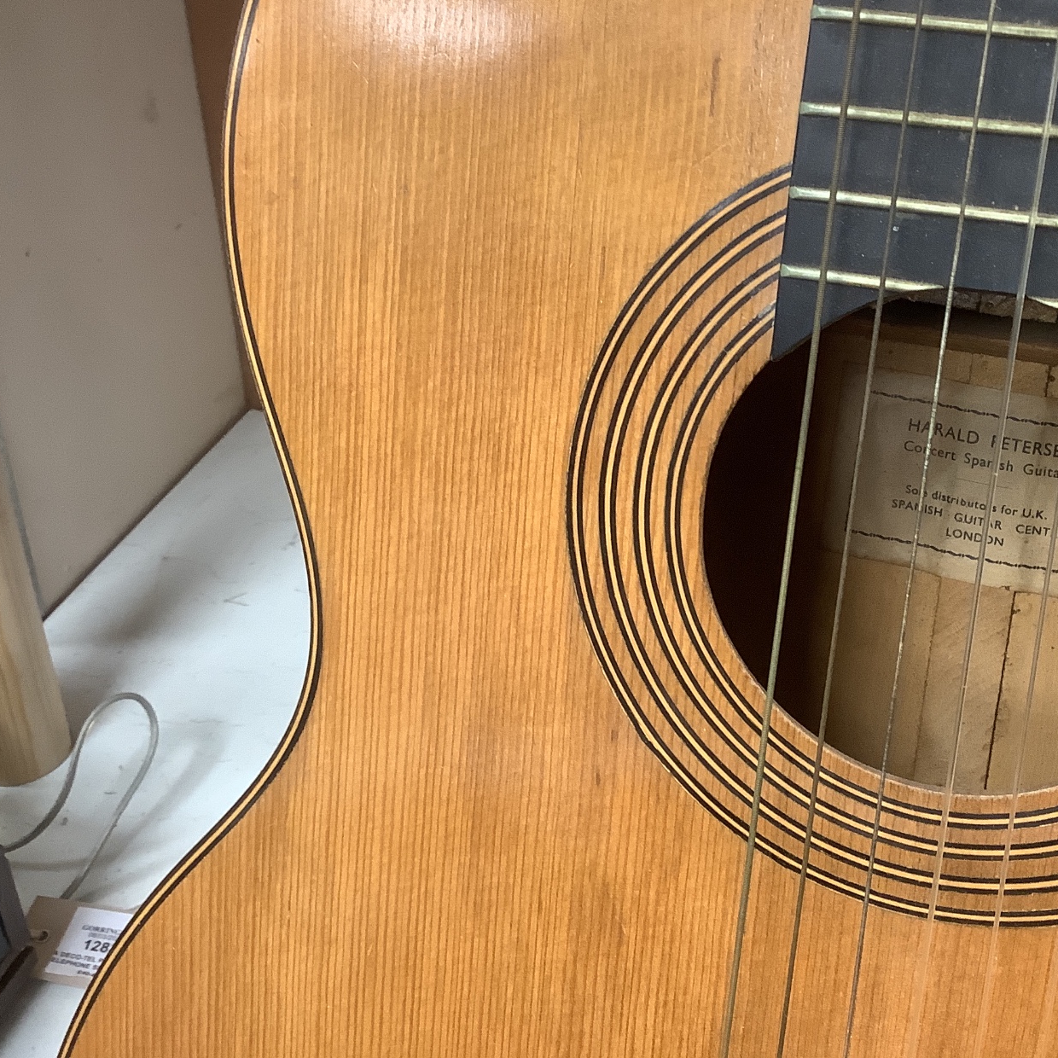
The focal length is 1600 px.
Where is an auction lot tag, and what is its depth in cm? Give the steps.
Location: (72, 938)
Edge pixels: (35, 946), (131, 919)
Apparent size = √((131 − 35)² + (946 − 919)²) = 100 px
Actual size ≈ 2.1 cm
Depth = focal length × actual size / apparent size = 1600 × 2.1 / 100 = 33.6 cm
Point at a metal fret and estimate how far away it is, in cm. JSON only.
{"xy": [1025, 127], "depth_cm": 21.2}
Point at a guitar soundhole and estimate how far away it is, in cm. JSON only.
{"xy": [975, 549], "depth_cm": 28.4}
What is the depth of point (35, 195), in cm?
40.4
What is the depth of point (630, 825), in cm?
25.0
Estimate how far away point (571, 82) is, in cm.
21.9
